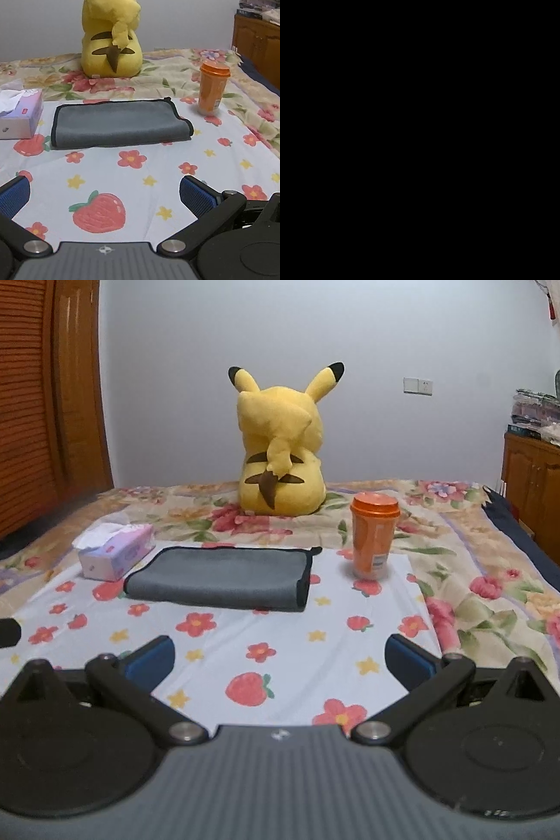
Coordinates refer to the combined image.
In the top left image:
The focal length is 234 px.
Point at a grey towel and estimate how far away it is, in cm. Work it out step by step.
Location: (120, 123)
Edge pixels: (52, 127), (187, 119)
Size in the image = √((187 - 52)² + (127 - 119)²) = 135 px
Real size ≈ 30.4 cm
Distance = focal length · real size / size in the image = 234 · 30.4 / 135 = 52.7 cm
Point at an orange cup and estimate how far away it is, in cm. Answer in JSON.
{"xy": [213, 89], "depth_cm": 54.6}
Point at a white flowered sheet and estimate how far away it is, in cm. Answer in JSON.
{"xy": [104, 176], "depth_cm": 40.1}
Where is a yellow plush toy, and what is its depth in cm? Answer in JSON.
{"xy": [111, 32], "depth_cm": 79.8}
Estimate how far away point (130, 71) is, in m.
0.854
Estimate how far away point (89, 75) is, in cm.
87.3
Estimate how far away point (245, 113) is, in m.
0.628
